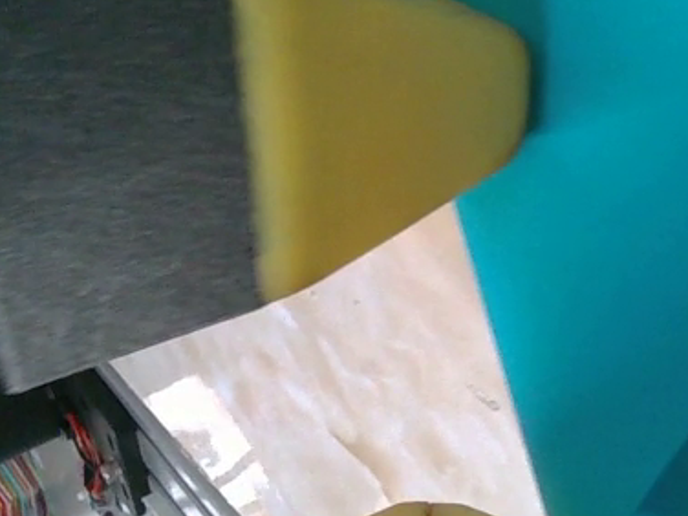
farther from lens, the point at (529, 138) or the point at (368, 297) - The point at (368, 297).
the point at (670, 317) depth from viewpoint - 8.4 cm.
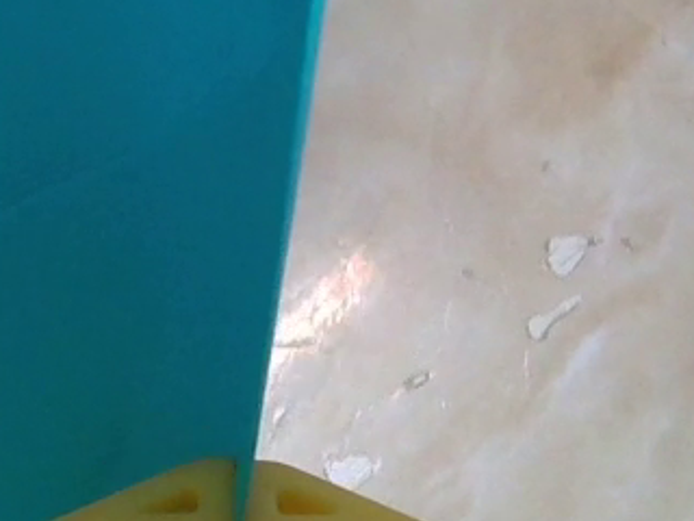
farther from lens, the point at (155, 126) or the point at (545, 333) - The point at (545, 333).
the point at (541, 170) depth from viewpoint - 13.3 cm.
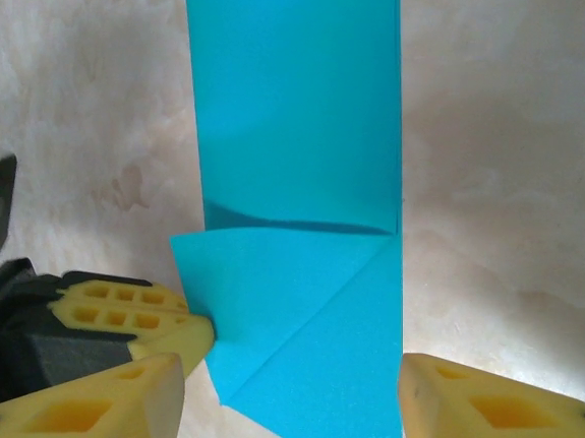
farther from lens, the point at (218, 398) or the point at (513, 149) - The point at (218, 398).
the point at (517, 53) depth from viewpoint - 9.6 cm.
